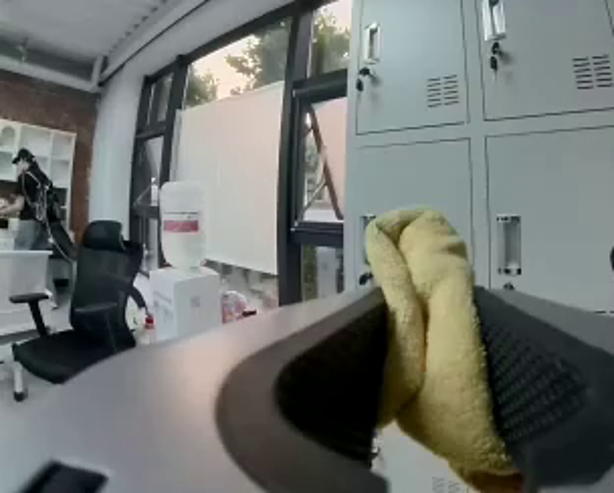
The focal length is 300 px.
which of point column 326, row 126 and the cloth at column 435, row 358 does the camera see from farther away Point column 326, row 126.
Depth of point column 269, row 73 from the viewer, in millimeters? Around 1990 mm.
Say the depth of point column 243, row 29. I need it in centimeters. Around 210.9 cm.
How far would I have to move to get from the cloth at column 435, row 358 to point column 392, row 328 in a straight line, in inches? Around 0.7 in.
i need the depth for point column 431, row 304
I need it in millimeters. Around 99 mm.
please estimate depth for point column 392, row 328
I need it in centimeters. Around 10.3 cm.
